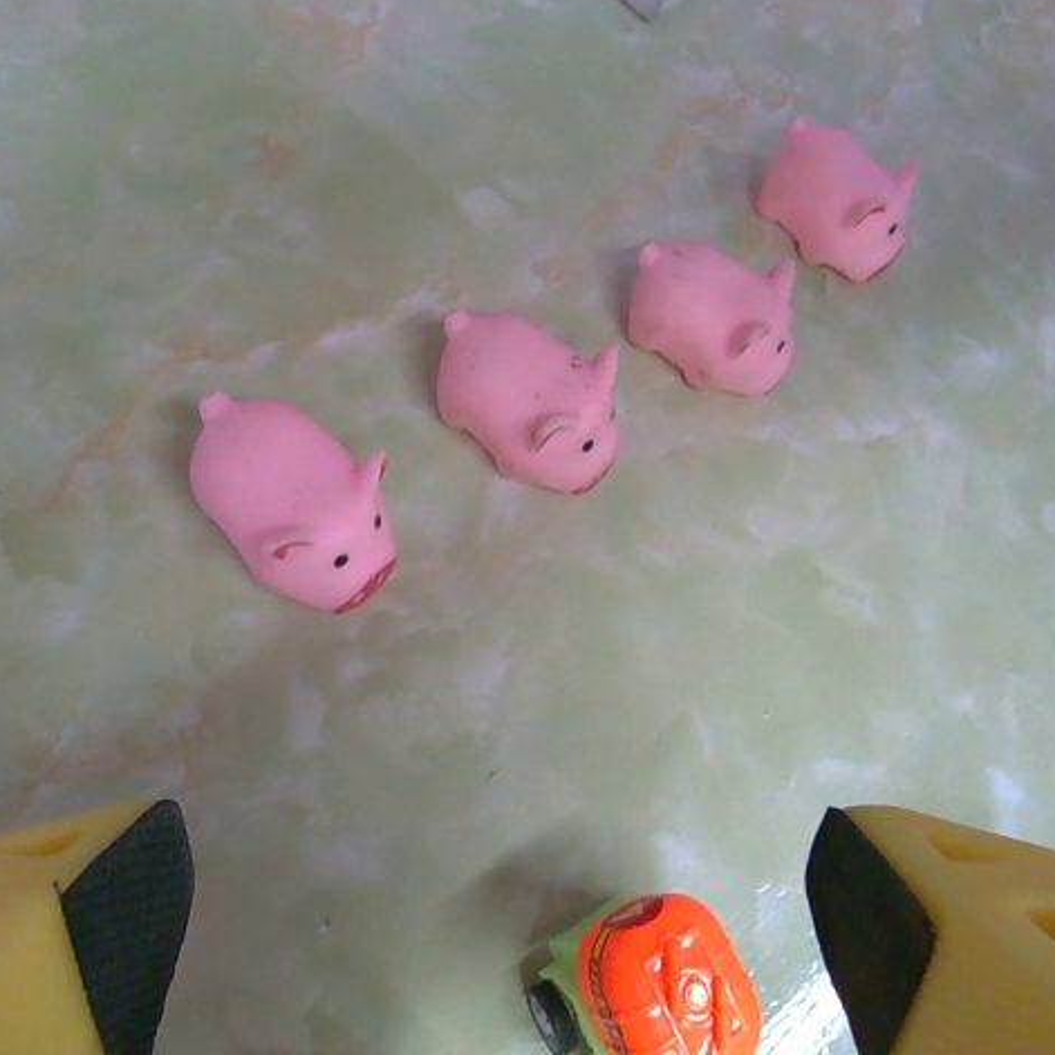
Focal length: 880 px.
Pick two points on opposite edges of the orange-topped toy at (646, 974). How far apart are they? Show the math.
Real span ≈ 3.9 cm
Edges: (536, 974), (749, 974)
Span in pixels = 749 − 536 = 213 px
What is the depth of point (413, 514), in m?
0.203
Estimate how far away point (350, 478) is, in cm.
17.6
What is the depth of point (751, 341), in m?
0.214
